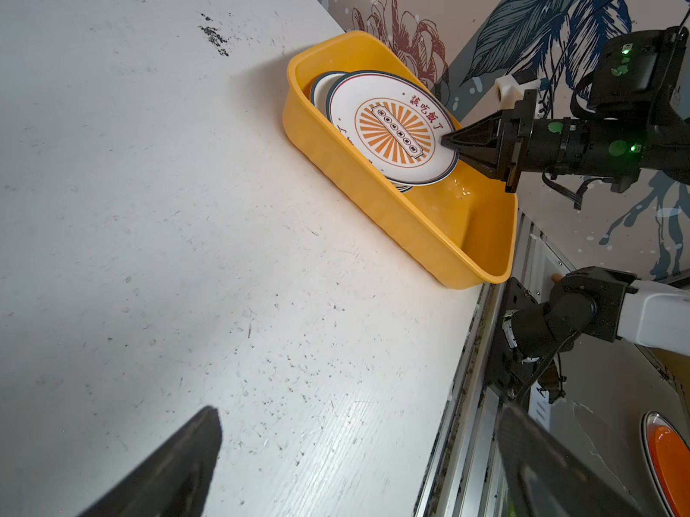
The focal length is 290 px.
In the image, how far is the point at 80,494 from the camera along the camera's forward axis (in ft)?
0.574

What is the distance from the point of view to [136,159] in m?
0.265

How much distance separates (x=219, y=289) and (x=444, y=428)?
0.264 m

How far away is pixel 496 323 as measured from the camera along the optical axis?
41.0cm

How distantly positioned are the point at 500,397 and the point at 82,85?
0.539m

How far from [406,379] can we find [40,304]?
299mm

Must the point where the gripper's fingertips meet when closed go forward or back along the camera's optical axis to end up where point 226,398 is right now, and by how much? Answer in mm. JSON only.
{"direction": "forward", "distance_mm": 131}

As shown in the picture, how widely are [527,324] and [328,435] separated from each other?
0.963ft

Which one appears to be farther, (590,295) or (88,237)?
(590,295)

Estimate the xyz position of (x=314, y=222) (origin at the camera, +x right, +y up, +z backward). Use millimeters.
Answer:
(-34, 39, -333)

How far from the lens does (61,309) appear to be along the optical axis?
202mm

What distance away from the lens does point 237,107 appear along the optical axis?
346 mm

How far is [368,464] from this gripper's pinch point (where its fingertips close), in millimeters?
200

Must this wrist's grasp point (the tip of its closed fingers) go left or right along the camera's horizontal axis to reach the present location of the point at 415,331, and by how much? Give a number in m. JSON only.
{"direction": "right", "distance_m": 0.080}

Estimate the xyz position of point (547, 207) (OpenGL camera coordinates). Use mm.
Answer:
(428, 101, -590)

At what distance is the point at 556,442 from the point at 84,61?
0.420m

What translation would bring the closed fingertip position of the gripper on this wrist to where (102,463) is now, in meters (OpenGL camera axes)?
(-0.148, -0.066, -0.088)

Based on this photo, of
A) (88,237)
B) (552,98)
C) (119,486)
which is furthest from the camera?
(552,98)

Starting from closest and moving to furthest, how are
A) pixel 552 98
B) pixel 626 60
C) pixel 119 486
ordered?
pixel 119 486
pixel 626 60
pixel 552 98

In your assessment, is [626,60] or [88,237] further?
[626,60]

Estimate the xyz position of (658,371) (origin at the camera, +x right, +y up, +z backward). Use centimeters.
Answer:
(70.9, -23.9, -62.5)

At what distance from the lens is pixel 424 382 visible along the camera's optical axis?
31.7 centimetres

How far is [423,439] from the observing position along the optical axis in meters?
0.290

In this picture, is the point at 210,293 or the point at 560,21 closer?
the point at 210,293

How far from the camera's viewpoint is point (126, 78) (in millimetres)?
291

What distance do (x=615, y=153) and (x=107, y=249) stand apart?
0.467m

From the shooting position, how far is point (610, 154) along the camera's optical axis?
0.283m
